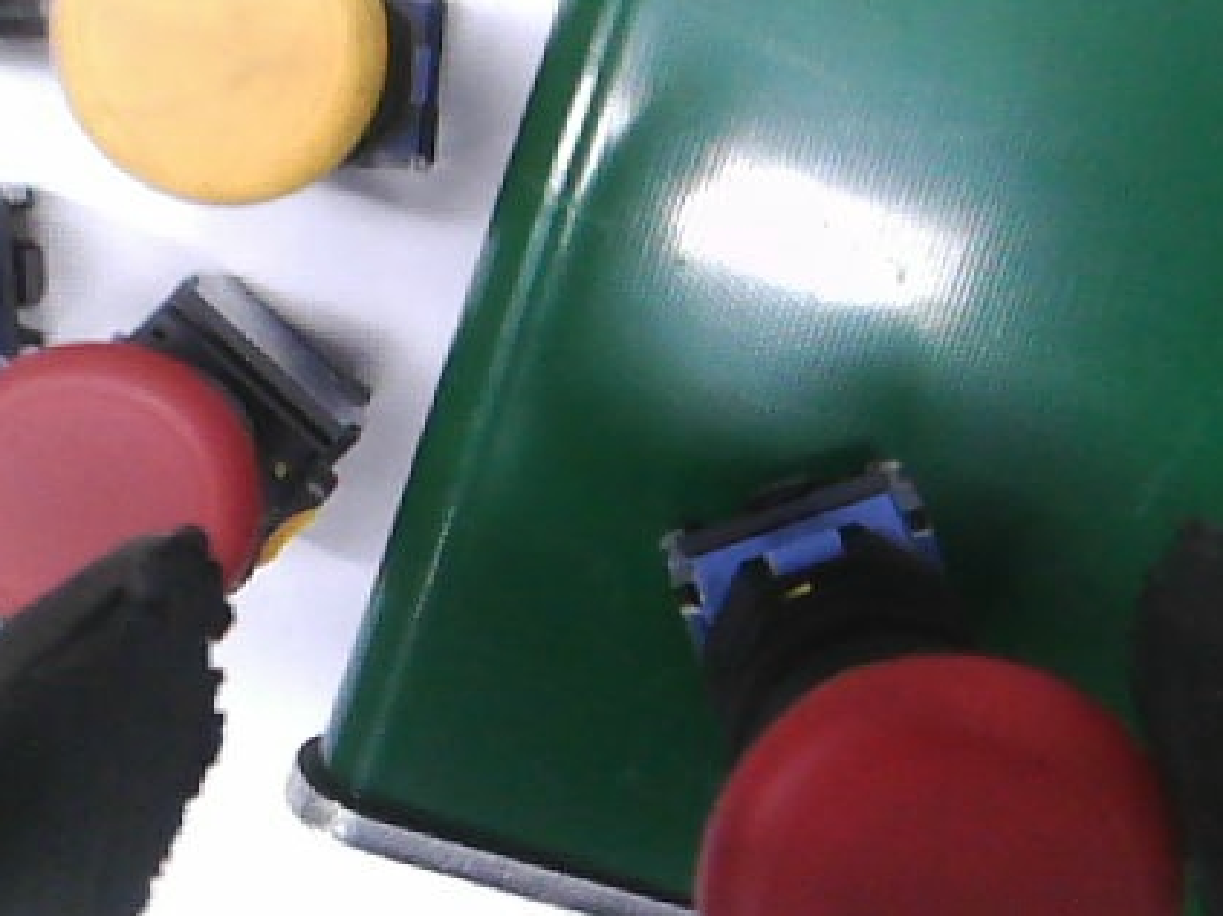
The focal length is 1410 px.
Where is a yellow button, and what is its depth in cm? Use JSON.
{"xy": [218, 33], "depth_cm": 16.5}
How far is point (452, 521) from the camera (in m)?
0.178
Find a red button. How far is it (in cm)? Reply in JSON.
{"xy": [938, 871], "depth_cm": 10.6}
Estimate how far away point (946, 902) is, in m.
0.106
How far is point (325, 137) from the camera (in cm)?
16.8
